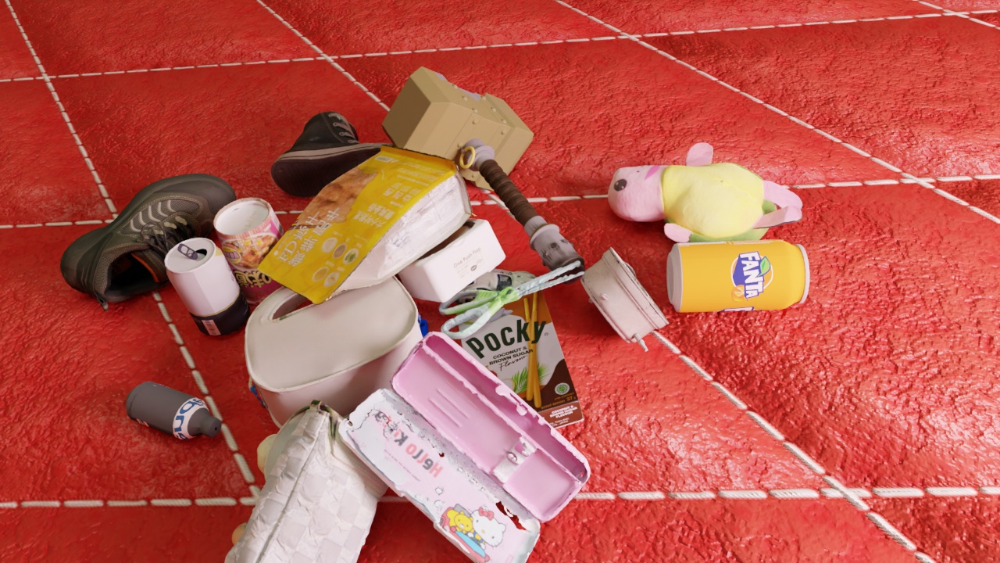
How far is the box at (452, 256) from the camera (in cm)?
85.2
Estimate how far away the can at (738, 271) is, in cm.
80.9
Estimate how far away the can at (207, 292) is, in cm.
84.2
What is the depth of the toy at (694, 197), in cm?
89.6
